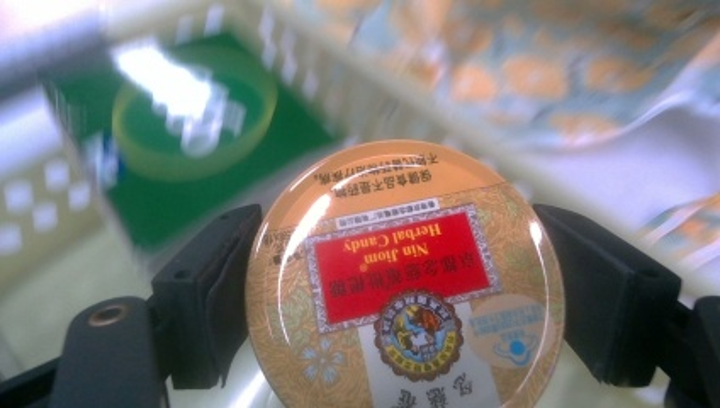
Give a pixel on the round orange candy tin, and its distance along the optical axis in m.
(405, 277), 0.06 metres
Under 0.05 metres from the camera, the spot at (162, 118)?
no
how far away is the spot at (238, 50) from the camera in this shot
I need it in m. Roughly is fine. Leave out the unit.
0.14
